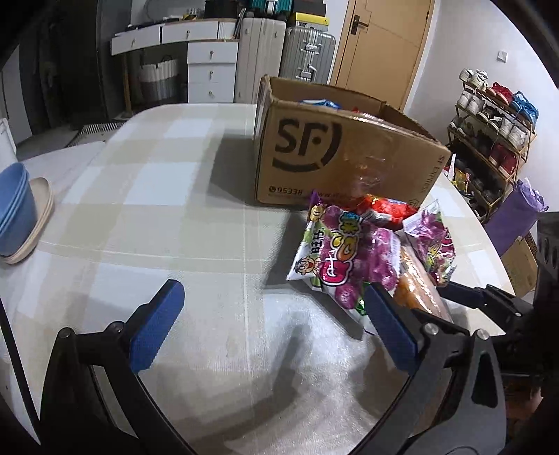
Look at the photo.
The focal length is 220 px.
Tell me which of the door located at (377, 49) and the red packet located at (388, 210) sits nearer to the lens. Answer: red packet
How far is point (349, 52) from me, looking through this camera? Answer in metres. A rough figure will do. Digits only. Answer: 1.62
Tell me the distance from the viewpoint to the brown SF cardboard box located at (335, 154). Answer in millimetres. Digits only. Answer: 181
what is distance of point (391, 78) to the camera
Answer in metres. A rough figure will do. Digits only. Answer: 1.82
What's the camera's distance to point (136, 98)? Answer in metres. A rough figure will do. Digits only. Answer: 1.38
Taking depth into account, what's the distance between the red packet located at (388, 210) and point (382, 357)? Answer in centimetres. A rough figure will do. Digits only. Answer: 12
